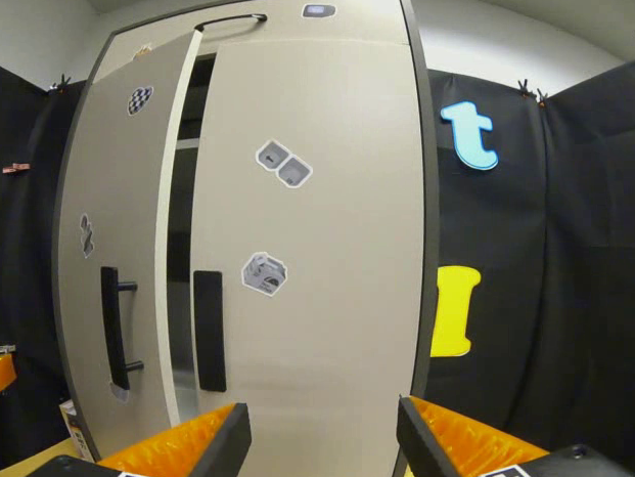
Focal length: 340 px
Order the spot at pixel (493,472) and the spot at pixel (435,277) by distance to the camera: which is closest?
The spot at pixel (493,472).
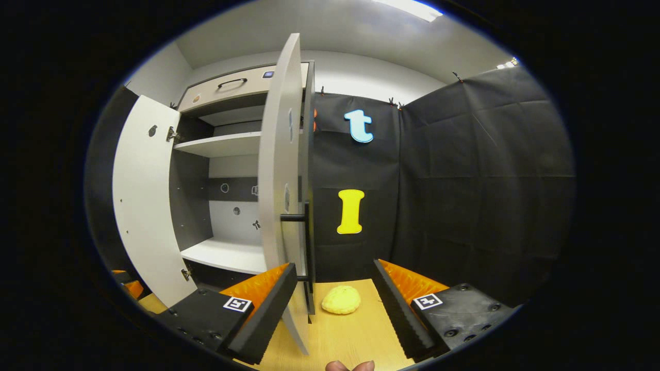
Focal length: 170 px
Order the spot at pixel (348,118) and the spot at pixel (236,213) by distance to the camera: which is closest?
The spot at pixel (236,213).
